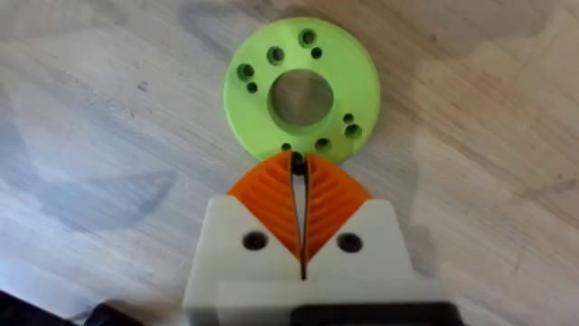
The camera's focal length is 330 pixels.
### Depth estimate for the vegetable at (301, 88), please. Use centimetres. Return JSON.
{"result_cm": 20.1}

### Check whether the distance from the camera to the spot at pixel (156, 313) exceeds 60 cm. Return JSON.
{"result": false}

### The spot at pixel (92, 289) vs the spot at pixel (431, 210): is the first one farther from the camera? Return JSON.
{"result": true}

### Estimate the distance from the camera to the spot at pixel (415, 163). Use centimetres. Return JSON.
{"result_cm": 21.7}

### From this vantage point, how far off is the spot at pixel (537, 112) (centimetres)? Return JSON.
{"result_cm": 19.9}

